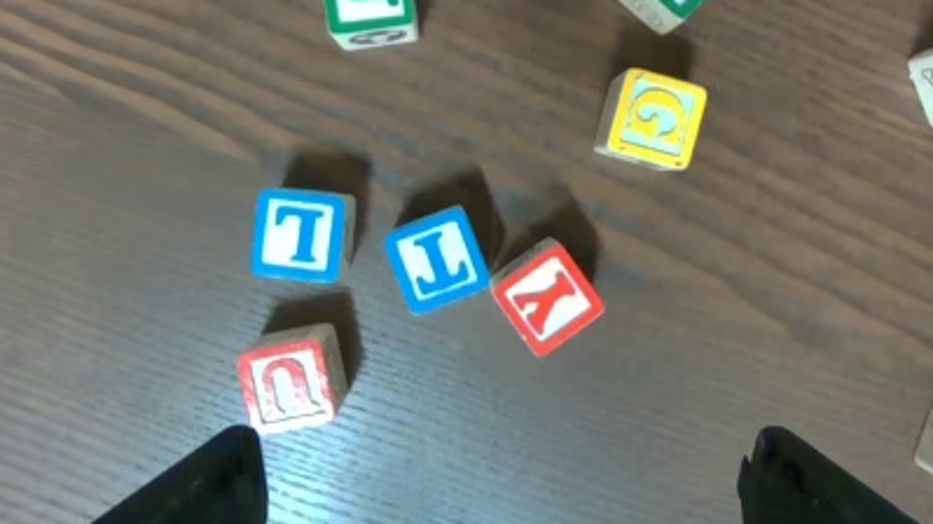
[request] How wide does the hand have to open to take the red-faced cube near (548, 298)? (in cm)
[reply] approx. 3.0cm
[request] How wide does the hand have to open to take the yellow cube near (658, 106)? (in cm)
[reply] approx. 3.3cm
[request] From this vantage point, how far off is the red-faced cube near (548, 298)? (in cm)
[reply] approx. 26.8cm
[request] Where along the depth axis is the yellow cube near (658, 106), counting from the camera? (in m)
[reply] approx. 0.267m
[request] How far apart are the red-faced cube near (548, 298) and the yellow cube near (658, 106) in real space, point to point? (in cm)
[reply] approx. 7.8cm
